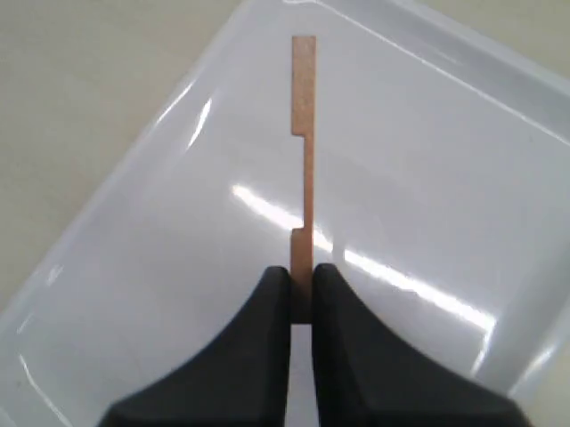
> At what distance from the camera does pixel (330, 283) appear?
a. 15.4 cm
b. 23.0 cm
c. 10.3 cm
c
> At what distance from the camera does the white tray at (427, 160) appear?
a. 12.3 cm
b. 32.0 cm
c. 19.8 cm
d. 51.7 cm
c
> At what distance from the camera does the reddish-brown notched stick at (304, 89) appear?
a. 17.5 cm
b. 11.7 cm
b
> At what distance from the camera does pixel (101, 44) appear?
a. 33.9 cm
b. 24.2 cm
b
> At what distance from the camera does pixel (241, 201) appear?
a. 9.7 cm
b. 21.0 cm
b
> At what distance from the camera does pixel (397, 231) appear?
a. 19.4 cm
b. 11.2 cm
a
